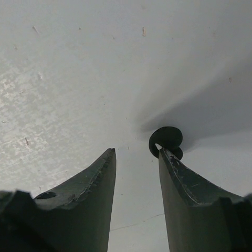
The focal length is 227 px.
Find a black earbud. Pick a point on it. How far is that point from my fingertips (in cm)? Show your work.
Where the fingertips would meet: at (137, 153), depth ≈ 14.9 cm
Black earbud: at (166, 139), depth ≈ 15.3 cm
Forward = object depth - fingertip depth = 15.3 - 14.9 = 0.4 cm
Right of the fingertips ≈ 2.0 cm
Down from the fingertips ≈ -0.8 cm
Total distance = √(forward² + right² + down²) = √(0.4² + 2.0² + (-0.8)²) = 2.2 cm
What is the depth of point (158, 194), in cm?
18.7
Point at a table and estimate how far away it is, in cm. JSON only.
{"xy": [19, 78], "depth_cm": 15.2}
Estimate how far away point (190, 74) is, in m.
0.130
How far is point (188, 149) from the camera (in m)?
0.158
